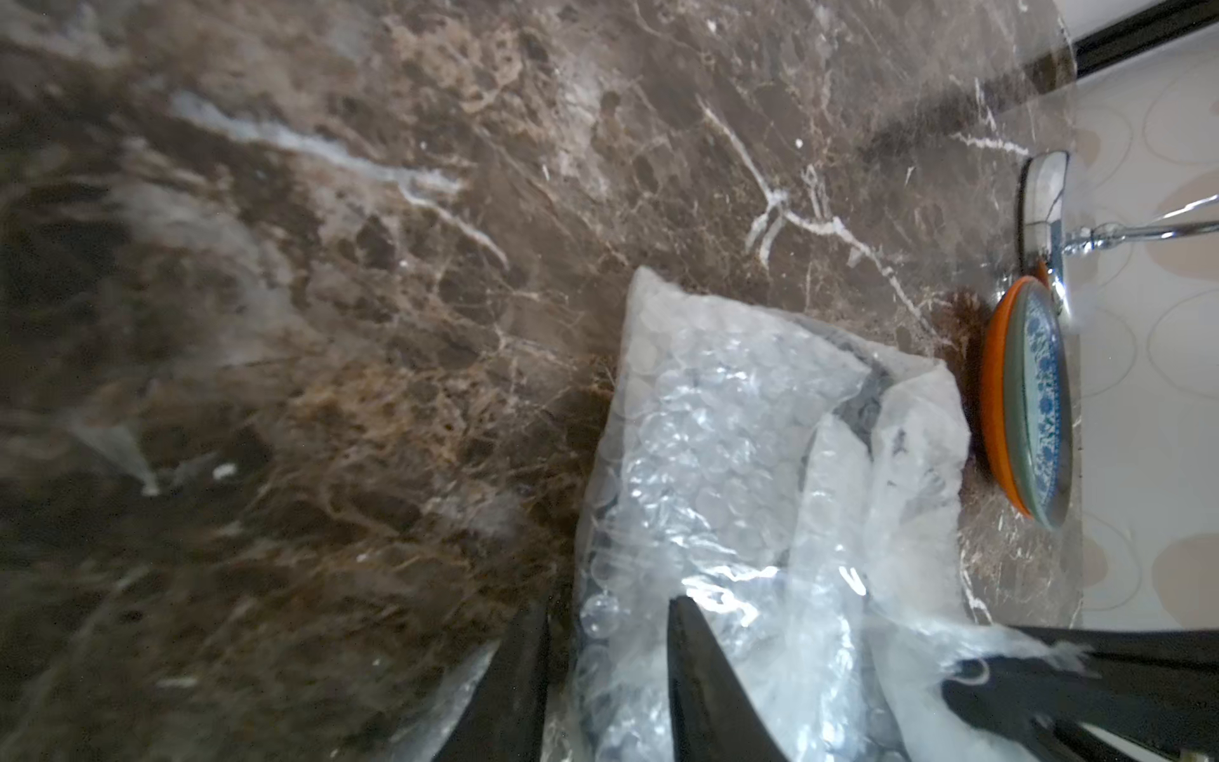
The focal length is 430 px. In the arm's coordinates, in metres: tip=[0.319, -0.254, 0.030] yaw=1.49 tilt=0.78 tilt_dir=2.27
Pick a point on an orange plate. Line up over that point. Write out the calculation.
Orange plate: pixel (997, 334)
Going straight down, the gripper lands at: (599, 618)
Offset right in the picture ≈ 0.283 m
Offset up in the picture ≈ 0.084 m
Picture right, in the arm's axes = (cos(yaw), sin(yaw)) = (cos(1.49), sin(1.49)) = (0.081, 0.997)
Picture up, in the arm's axes = (-sin(yaw), cos(yaw)) = (-0.997, 0.081)
Move = offset right · picture right + offset up · picture up = 0.283 · (0.081, 0.997) + 0.084 · (-0.997, 0.081) = (-0.061, 0.289) m
Target = tip + move = (0.319, -0.254) + (-0.061, 0.289) = (0.258, 0.035) m
Length of the move = √((-0.061)² + 0.289²) = 0.295 m
Lined up before moving (within 0.02 m)? 0.295 ≥ 0.02, so no
